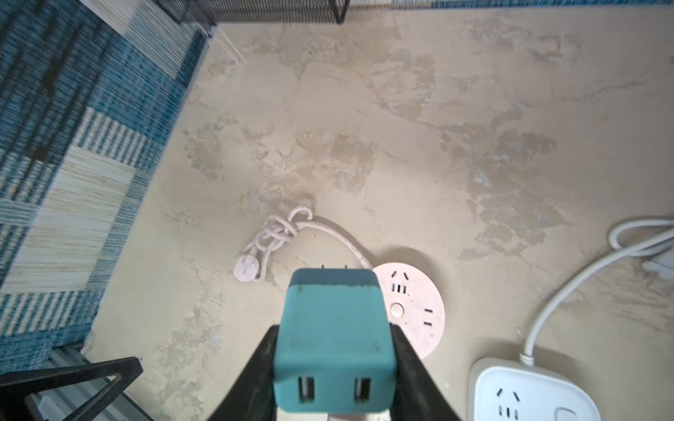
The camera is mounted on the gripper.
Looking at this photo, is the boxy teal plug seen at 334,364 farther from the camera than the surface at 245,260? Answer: No
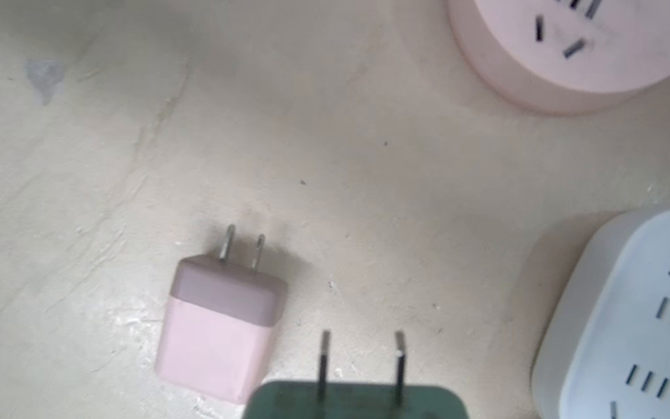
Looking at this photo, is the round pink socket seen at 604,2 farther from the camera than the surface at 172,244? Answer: No
